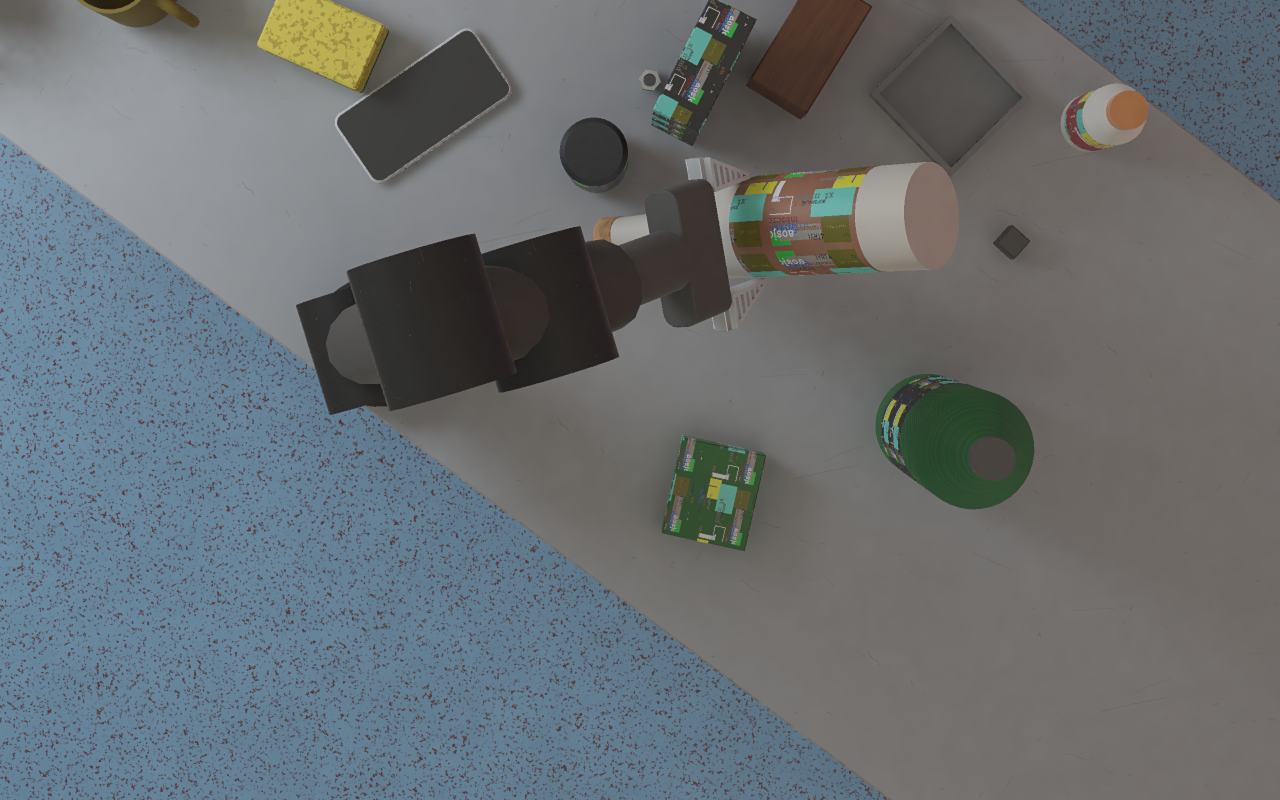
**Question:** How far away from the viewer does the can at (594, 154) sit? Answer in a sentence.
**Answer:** The scene depth at the can at (594, 154) is 1.5 metres.

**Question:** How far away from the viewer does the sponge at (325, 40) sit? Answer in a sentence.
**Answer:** The scene depth at the sponge at (325, 40) is 1.6 metres.

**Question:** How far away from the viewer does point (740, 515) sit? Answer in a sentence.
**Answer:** The scene depth at point (740, 515) is 1.7 metres.

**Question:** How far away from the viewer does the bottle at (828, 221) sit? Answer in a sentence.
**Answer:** The scene depth at the bottle at (828, 221) is 1.4 metres.

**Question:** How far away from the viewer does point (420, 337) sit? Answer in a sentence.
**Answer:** The scene depth at point (420, 337) is 1.2 metres.

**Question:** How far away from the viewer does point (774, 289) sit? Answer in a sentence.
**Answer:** The scene depth at point (774, 289) is 1.7 metres.

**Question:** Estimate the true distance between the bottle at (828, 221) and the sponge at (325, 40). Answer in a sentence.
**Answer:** A straight line from the bottle at (828, 221) to the sponge at (325, 40) would be 0.5 metres long.

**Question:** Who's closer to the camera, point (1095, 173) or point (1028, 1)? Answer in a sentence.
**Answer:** Looking at point (1095, 173) and point (1028, 1), the camera sits closer to point (1095, 173).

